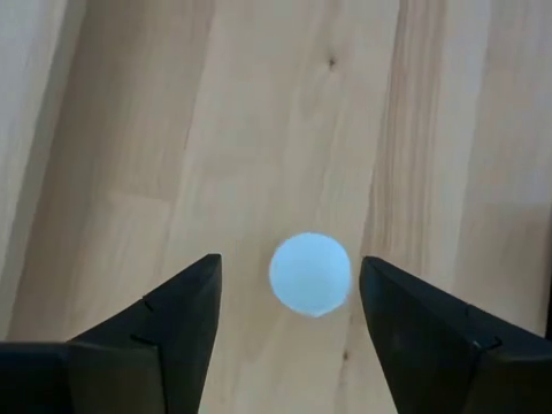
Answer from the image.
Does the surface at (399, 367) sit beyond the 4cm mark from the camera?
Yep
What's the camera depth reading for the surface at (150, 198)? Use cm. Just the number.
18.3
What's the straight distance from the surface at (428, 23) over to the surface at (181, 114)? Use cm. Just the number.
13.8
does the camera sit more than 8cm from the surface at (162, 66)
Yep
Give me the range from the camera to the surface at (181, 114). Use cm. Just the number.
18.8
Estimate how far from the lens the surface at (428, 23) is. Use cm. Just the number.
19.8
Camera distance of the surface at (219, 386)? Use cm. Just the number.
17.6
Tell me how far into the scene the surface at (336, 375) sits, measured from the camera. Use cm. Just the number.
17.9
